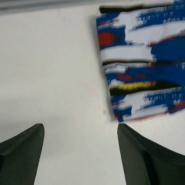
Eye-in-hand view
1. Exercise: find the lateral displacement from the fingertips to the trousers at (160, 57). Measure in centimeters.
16.1cm right
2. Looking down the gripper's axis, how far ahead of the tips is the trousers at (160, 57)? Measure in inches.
8.6in
